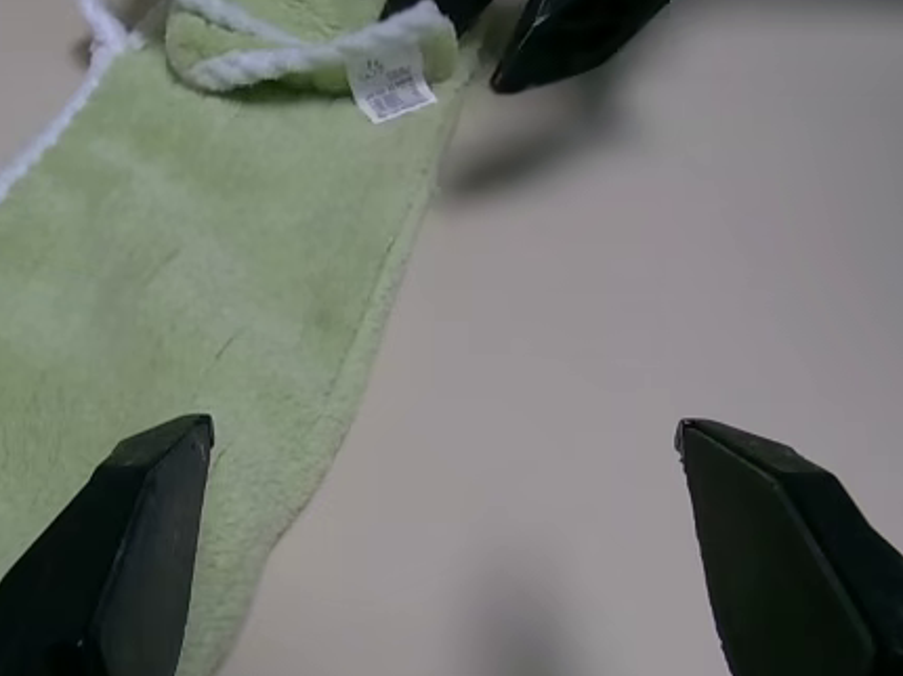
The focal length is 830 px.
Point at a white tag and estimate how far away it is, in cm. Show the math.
Position in the image: (393, 93)
Endpoints: (353, 97), (422, 74)
Apparent span = √((422 - 353)² + (97 - 74)²) = 73 px
Physical span ≈ 2.6 cm
Depth = focal length · physical span / apparent span = 830 · 2.6 / 73 = 29.6 cm
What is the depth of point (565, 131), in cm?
28.2
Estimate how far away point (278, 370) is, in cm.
21.0
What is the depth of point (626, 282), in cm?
23.8
